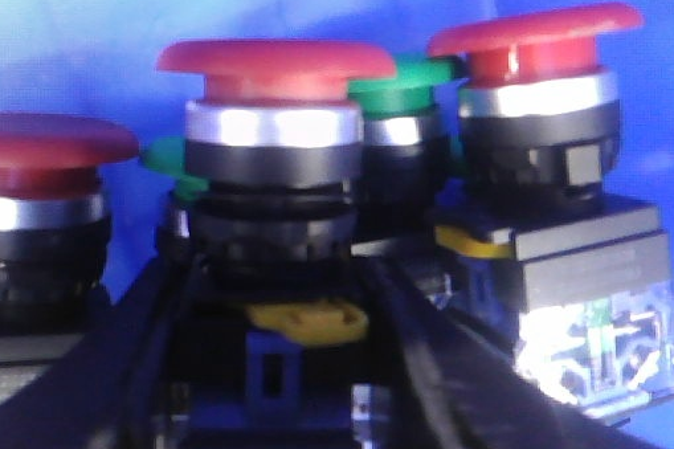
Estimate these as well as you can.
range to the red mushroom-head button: 4 inches.
